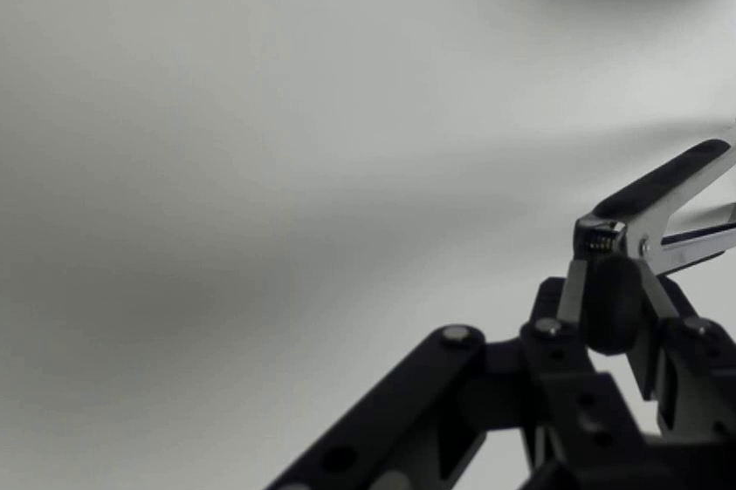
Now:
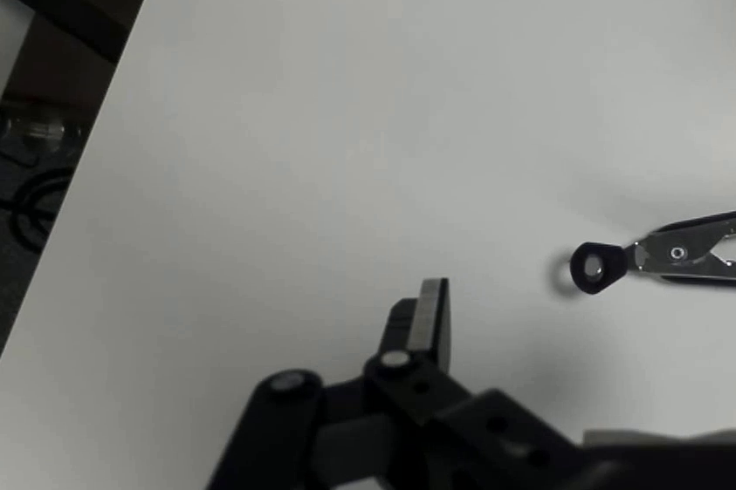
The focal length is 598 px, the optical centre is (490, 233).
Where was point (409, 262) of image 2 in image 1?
[235, 140]
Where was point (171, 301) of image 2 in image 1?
[0, 165]
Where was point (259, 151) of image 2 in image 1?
[83, 31]
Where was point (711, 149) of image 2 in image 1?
[473, 68]
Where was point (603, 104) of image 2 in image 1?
[395, 24]
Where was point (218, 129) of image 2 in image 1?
[36, 5]
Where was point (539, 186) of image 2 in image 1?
[343, 85]
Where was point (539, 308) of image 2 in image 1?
[343, 181]
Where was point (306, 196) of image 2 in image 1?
[134, 78]
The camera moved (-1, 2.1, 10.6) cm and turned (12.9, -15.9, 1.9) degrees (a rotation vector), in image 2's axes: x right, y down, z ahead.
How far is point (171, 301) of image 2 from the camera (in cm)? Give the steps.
Same point in image 1: (0, 165)
Lens distortion: small
With the camera's turn undone = (0, 165) rotated by (-12.9, 15.9, -1.9) degrees = (231, 312)
Parallax in x = 231 - 171 = 60 px
Pixels from centre = 231 - 490 = -259 px
Depth = (focal length * move right - pixels from centre * move ahead) / parallax = (598 * (-1) - (-259) * 10.6) / 60 = (-598 - (-2745.4)) / 60 = 2147.4 / 60 = 35.8 cm
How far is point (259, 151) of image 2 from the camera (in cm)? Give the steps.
Same point in image 1: (83, 31)
Lens distortion: small
With the camera's turn undone = (83, 31) rotated by (-12.9, 15.9, -1.9) degrees = (300, 198)
Parallax in y = 198 - 151 = 47 px
Pixels from centre = 198 - 233 = -35 px
Depth = (focal length * move down - pixels from centre * move ahead) / parallax = (598 * 2.1 - (-35) * 10.6) / 47 = (1255.8 - (-371)) / 47 = 1626.8 / 47 = 34.6 cm
